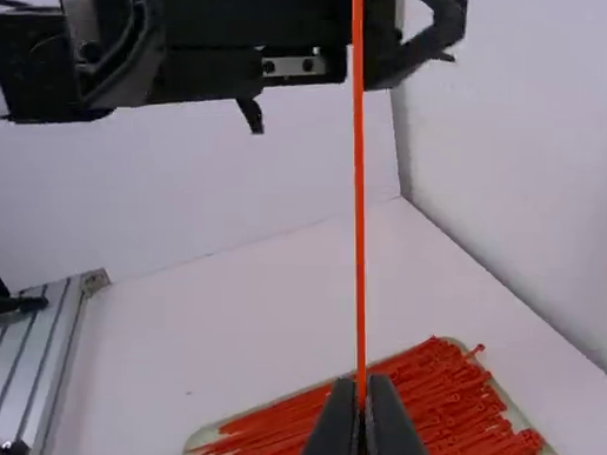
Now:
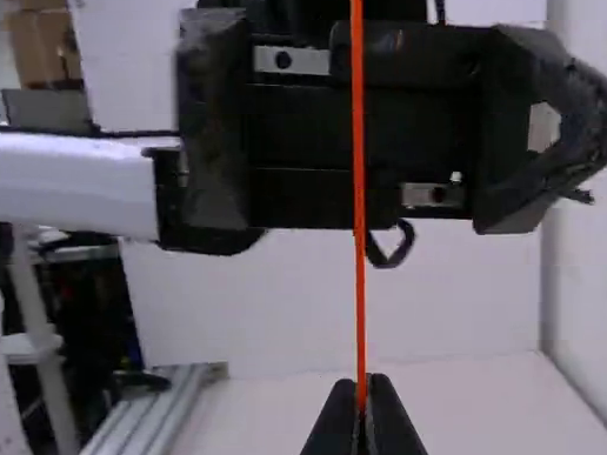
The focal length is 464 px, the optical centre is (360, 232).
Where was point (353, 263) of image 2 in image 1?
[215, 144]
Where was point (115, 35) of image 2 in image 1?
out of view
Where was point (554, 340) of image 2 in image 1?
[412, 184]
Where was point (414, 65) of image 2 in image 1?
moved
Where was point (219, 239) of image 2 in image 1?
[78, 97]
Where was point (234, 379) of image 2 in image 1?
[116, 282]
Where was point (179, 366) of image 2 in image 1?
[50, 283]
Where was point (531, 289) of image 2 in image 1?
[387, 143]
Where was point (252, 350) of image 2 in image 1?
[128, 251]
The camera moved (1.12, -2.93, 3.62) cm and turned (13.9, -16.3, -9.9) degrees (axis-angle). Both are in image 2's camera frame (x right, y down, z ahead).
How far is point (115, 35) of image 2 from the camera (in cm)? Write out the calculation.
Match in image 1: out of view, so can't triangulate
Depth by eye ≈ 74.1 cm
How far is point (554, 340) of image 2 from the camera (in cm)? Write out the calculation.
Match in image 1: (412, 184)
Lens distortion: small
Corrected for the turn = (412, 184) rotated by (-13.9, 16.3, 9.9) degrees = (553, 321)
Parallax in y = 321 - 340 = -19 px
Pixels from centre = 321 - 232 = 89 px
Depth = (focal length · move down - pixels from centre · move ahead) / parallax = (464 · (-2.93) - 89 · 3.62) / (-19) = (-1359.52 - 322.18) / (-19) = -1681.7 / (-19) = 88.5 cm
